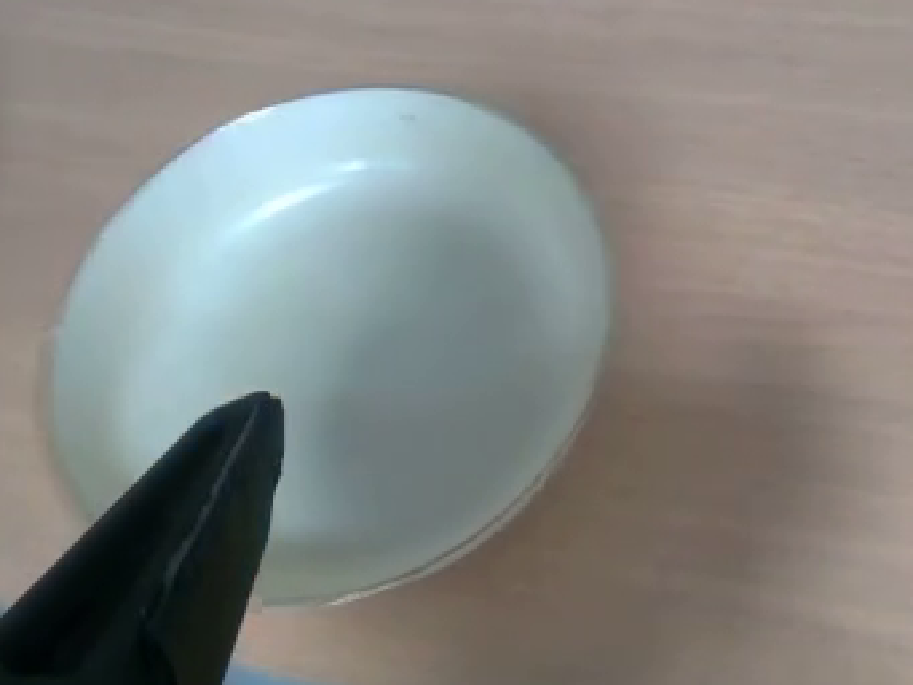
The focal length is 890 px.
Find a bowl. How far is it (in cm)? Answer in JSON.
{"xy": [352, 263], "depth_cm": 24.1}
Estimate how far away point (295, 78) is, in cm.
27.5
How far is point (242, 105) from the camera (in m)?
0.271
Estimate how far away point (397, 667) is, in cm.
19.4
